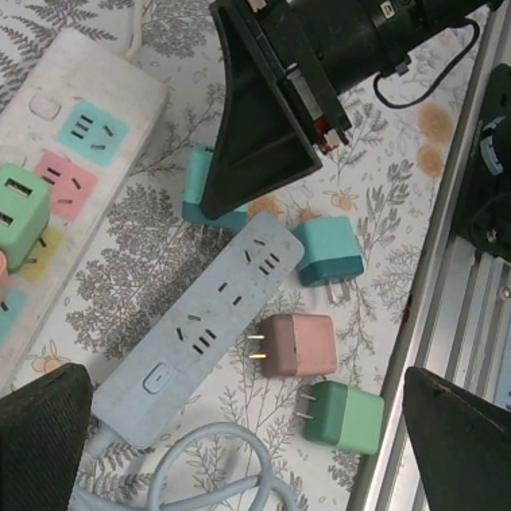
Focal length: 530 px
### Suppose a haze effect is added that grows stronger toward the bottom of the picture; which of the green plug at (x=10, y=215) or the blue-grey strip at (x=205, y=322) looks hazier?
the blue-grey strip

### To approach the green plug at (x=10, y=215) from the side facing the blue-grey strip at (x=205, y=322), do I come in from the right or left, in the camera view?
right

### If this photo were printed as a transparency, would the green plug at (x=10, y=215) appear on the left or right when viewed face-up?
left

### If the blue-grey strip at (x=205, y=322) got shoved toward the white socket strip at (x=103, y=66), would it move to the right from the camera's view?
no

